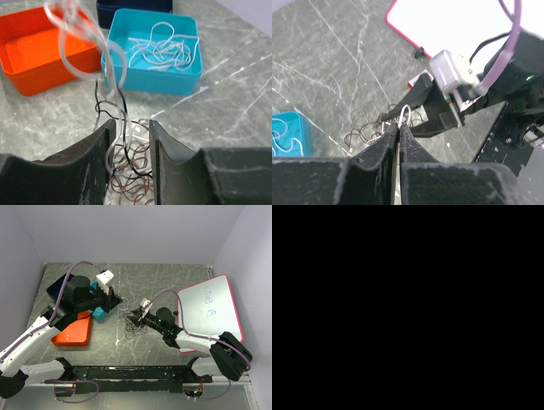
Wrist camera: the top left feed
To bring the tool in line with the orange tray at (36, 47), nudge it left.
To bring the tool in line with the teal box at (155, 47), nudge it right.
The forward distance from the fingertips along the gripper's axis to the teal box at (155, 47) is 287mm.
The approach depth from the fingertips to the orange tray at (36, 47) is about 279mm.
